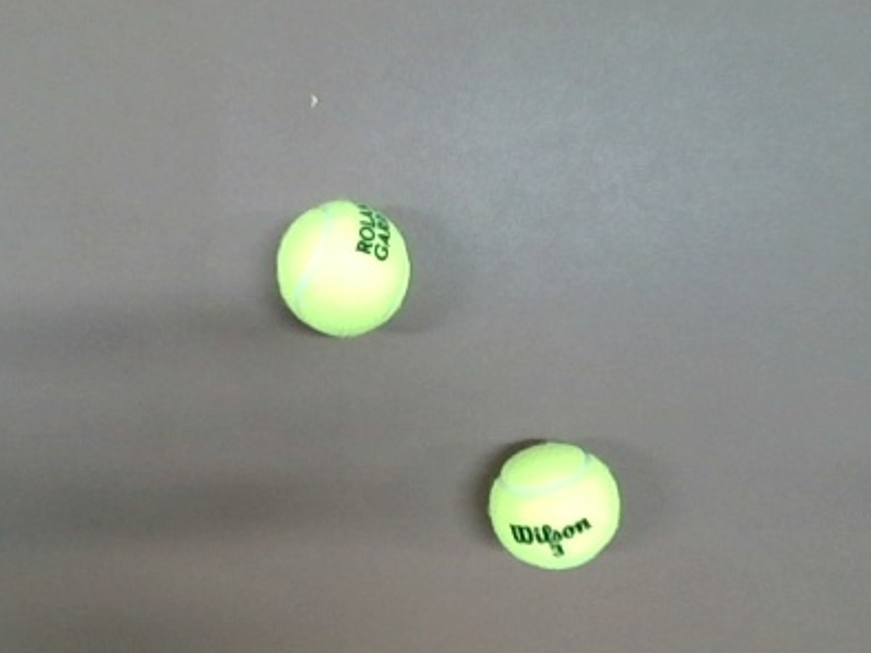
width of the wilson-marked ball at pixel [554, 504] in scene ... 6.8 centimetres
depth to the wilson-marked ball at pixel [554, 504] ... 43.1 centimetres
